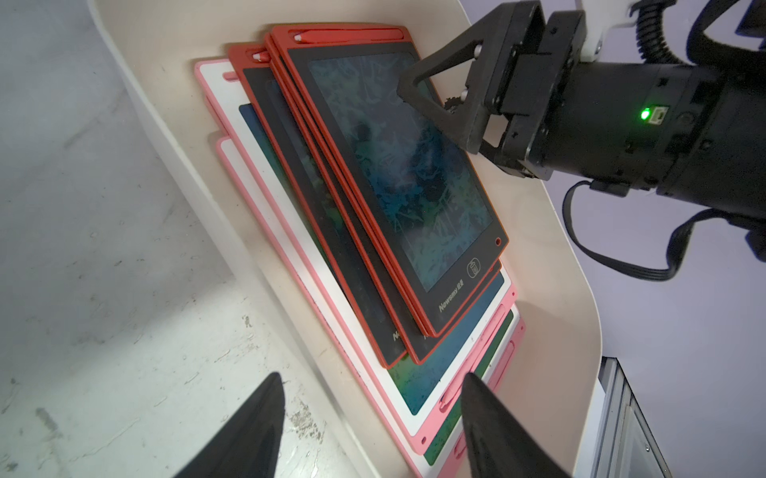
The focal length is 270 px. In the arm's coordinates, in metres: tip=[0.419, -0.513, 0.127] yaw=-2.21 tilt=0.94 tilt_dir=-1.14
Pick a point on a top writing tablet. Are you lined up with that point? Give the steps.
Top writing tablet: at (398, 165)
Where the gripper would land if lowered straight down: (295, 362)
Offset right in the image ≈ 0.053 m
Offset up in the image ≈ 0.129 m
Image right, in the arm's axes = (cos(yaw), sin(yaw)) = (cos(-2.21), sin(-2.21)) = (-0.597, -0.803)
Image up, in the arm's axes = (-sin(yaw), cos(yaw)) = (0.803, -0.597)
Move = offset right × image right + offset up × image up = 0.053 × (-0.597, -0.803) + 0.129 × (0.803, -0.597) = (0.072, -0.120) m
New position = tip + move = (0.419, -0.513) + (0.072, -0.120) = (0.491, -0.633) m
Length of the move = √(0.072² + (-0.120)²) = 0.140 m
Lined up (within 0.02 m)? 0.140 ≥ 0.02, so no
